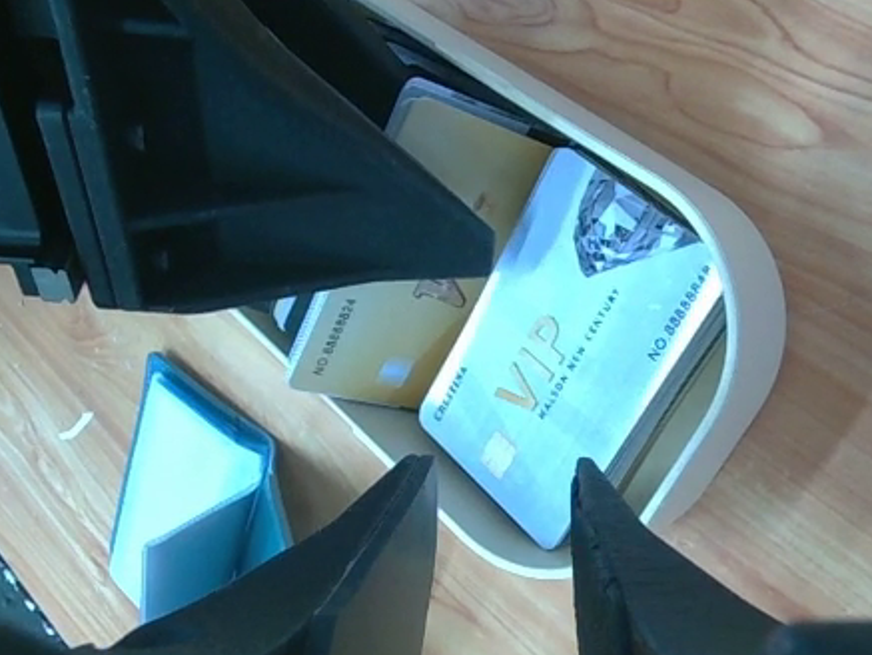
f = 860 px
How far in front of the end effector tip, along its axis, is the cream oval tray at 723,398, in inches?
About 1.0in.
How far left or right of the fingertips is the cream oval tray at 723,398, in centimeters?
4.5cm right.
